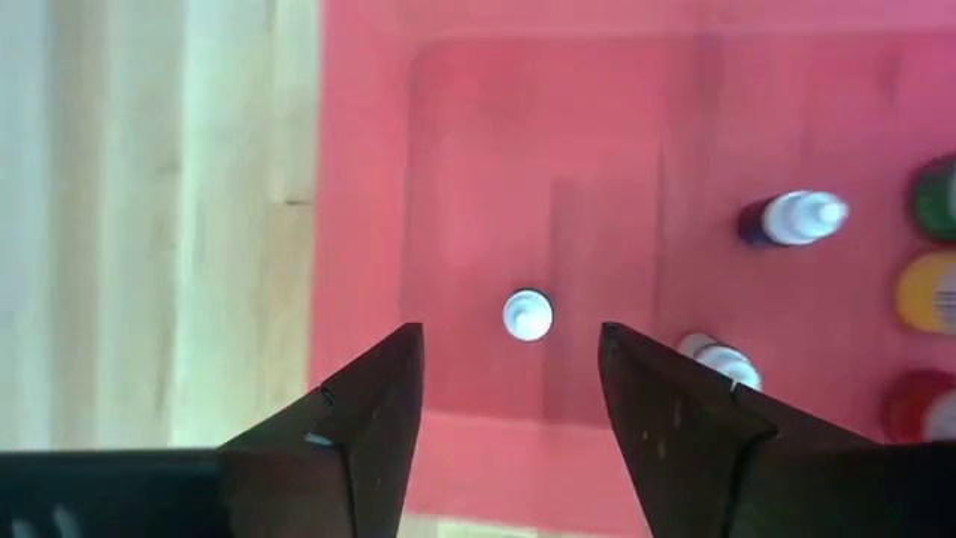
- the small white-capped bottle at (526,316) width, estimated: 0.02 m
